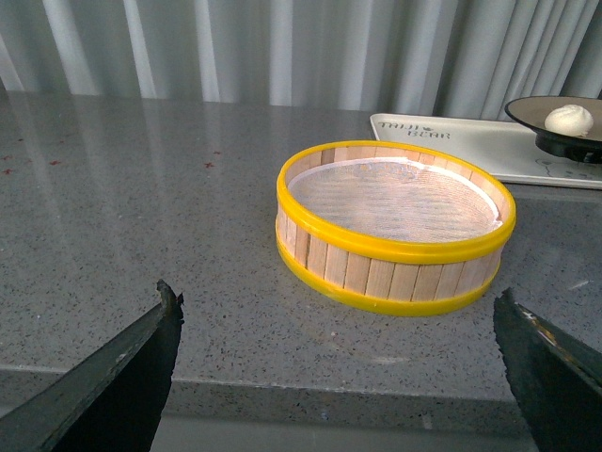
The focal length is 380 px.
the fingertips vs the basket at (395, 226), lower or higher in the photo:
lower
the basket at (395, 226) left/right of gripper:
right
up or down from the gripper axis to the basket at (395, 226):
down
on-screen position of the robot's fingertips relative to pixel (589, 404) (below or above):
above
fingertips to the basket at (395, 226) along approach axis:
24.0 cm
